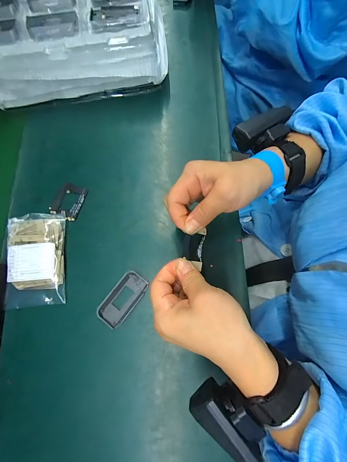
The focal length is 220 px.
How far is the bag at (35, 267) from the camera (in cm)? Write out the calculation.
Opposite edges: (35, 213), (35, 306)
Physical size ≈ 13.3 cm
Size in the image = 306 - 213 = 93 px
Distance = focal length · physical size / size in the image = 220 · 13.3 / 93 = 31.5 cm
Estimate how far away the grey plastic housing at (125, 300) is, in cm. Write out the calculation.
Opposite edges: (141, 276), (103, 322)
Physical size ≈ 8.2 cm
Size in the image = √((141 - 103)² + (322 - 276)²) = 60 px
Distance = focal length · physical size / size in the image = 220 · 8.2 / 60 = 30.1 cm
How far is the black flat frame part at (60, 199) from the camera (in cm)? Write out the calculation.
Opposite edges: (82, 187), (68, 221)
Physical size ≈ 5.7 cm
Size in the image = √((82 - 68)² + (221 - 187)²) = 37 px
Distance = focal length · physical size / size in the image = 220 · 5.7 / 37 = 33.9 cm
